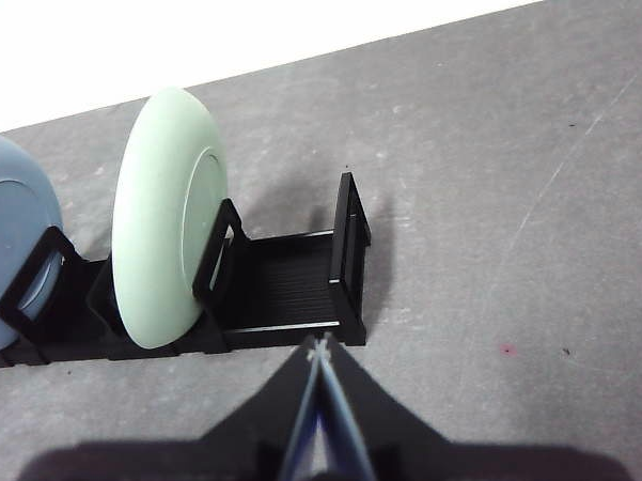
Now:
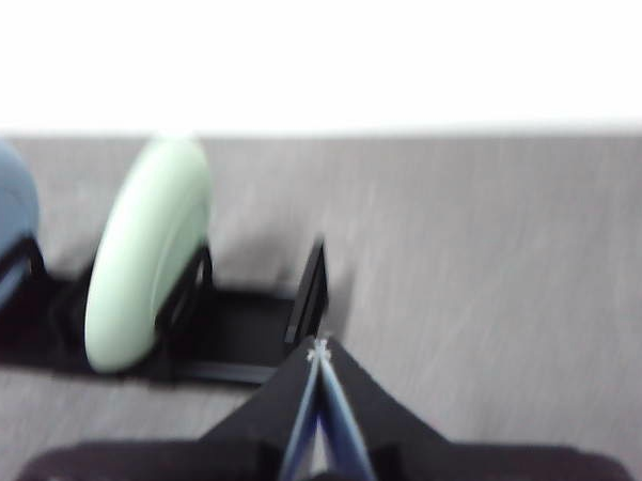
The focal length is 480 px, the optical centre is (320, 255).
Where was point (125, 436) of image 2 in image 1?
[191, 407]
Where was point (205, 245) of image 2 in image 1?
[228, 199]
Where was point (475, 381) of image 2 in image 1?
[546, 291]
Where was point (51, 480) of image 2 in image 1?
on the gripper
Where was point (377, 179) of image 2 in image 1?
[400, 88]
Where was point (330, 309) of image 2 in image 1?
[373, 244]
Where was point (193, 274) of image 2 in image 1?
[222, 233]
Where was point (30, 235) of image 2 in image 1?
[55, 224]
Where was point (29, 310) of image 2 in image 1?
[74, 298]
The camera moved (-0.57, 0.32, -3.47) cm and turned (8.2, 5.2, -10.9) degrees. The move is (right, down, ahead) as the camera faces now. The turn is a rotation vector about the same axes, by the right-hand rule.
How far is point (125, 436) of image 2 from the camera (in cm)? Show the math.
In image 1: (191, 407)
Lens distortion: small
With the camera's turn undone = (191, 407) rotated by (-8.2, -5.2, 10.9) degrees = (98, 458)
Shift in x = 98 - 125 = -27 px
Pixels from centre = 98 - 320 = -222 px
Depth = (focal length * move right - pixels from centre * move ahead) / shift = (480 * (-0.57) - (-222) * (-3.47)) / (-27) = (-273.6 - 770.34) / (-27) = -1043.94 / (-27) = 38.7 cm
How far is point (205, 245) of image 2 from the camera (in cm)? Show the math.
In image 1: (228, 199)
Lens distortion: small
With the camera's turn undone = (228, 199) rotated by (-8.2, -5.2, 10.9) degrees = (189, 246)
Shift in x = 189 - 205 = -16 px
Pixels from centre = 189 - 320 = -131 px
Depth = (focal length * move right - pixels from centre * move ahead) / shift = (480 * (-0.57) - (-131) * (-3.47)) / (-16) = (-273.6 - 454.57) / (-16) = -728.17 / (-16) = 45.5 cm
